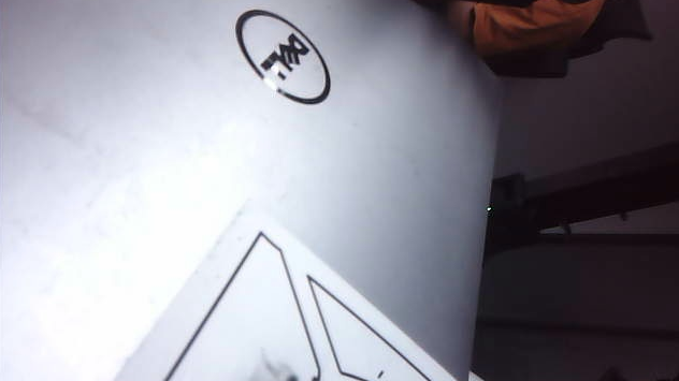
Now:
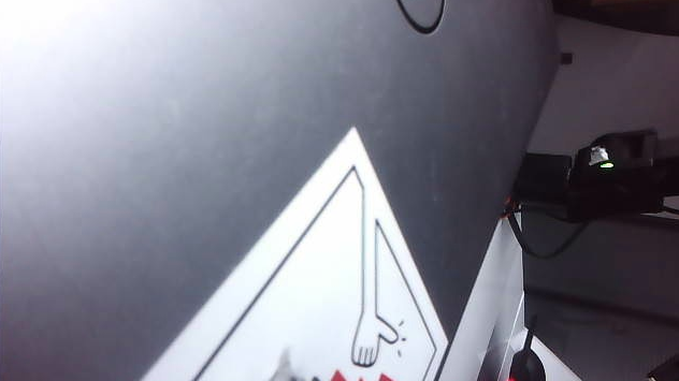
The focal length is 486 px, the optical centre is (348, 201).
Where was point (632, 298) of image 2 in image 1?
[575, 315]
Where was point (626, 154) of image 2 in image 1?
[502, 197]
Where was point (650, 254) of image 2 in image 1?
[584, 270]
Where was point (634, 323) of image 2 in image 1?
[581, 338]
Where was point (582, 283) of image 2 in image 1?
[528, 307]
